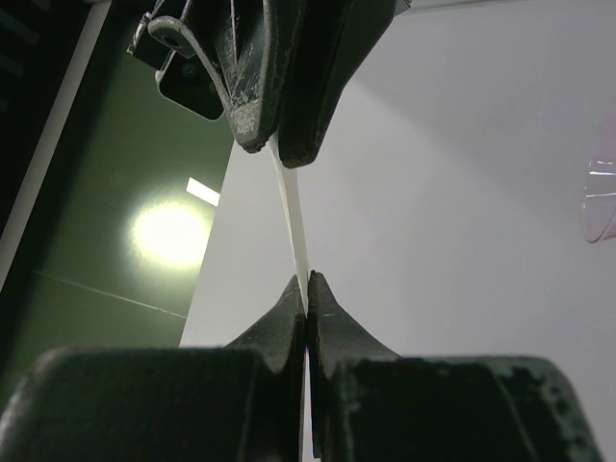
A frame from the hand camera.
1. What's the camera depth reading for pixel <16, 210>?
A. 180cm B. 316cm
A
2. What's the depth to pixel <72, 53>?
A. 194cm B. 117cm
A
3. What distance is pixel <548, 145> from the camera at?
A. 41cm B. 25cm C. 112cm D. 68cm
D
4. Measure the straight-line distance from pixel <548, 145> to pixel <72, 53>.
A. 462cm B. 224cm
B
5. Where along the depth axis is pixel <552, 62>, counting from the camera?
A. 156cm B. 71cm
B
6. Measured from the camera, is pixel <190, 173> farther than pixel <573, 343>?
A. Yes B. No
A
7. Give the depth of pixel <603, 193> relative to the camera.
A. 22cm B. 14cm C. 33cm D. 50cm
C
